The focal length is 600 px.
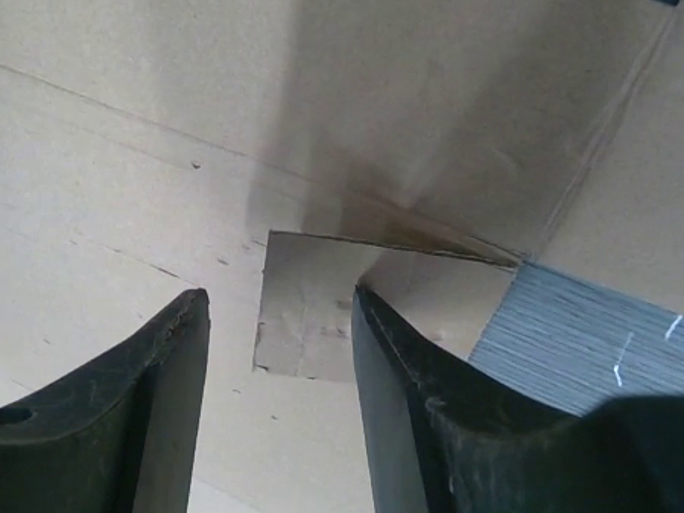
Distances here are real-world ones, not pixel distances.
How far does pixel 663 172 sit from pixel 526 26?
1.48 inches

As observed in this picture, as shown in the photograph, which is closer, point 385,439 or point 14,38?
point 385,439

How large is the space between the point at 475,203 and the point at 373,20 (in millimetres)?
46

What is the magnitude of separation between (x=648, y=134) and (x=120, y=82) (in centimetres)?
11.9

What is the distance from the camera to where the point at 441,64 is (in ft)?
0.376

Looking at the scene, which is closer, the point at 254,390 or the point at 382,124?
the point at 382,124

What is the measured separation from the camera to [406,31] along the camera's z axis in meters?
0.112

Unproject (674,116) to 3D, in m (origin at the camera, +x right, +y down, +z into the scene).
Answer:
(0.057, -0.024, 0.107)

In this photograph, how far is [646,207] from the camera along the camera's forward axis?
121 mm

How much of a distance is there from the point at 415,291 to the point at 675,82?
0.073 meters

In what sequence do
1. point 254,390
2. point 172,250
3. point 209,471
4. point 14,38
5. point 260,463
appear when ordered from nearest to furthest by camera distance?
point 14,38
point 172,250
point 254,390
point 260,463
point 209,471

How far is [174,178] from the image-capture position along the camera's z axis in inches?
6.49

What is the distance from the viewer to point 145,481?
82mm

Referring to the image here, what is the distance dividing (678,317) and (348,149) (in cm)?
8.0

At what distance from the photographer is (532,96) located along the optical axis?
113mm

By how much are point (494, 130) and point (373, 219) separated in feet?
0.128

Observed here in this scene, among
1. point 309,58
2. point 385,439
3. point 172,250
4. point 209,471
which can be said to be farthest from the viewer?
point 209,471

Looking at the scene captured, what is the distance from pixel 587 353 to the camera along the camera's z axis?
0.154m

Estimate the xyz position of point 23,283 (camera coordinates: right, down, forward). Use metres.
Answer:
(-0.140, 0.012, 0.250)

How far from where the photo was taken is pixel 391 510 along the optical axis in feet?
0.320

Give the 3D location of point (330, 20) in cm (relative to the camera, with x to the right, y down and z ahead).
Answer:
(-0.2, -4.7, 11.6)

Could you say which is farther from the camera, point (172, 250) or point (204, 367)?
point (172, 250)

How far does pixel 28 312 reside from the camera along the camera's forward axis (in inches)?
10.59
